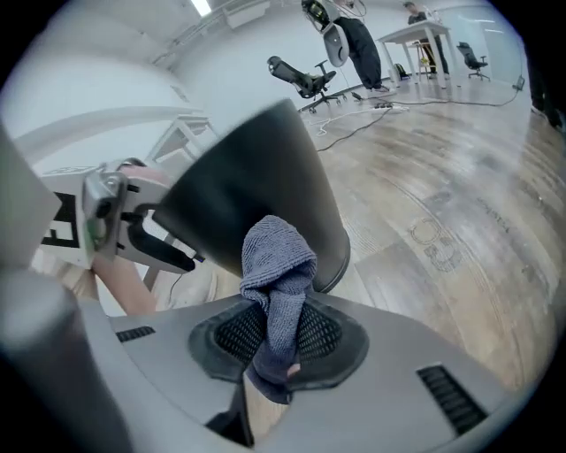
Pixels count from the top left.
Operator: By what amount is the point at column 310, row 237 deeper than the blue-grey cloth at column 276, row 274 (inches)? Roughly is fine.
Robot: 2 in.
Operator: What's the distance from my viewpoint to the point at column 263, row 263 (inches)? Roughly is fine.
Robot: 3 in.
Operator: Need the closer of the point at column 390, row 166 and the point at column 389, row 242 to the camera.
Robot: The point at column 389, row 242.
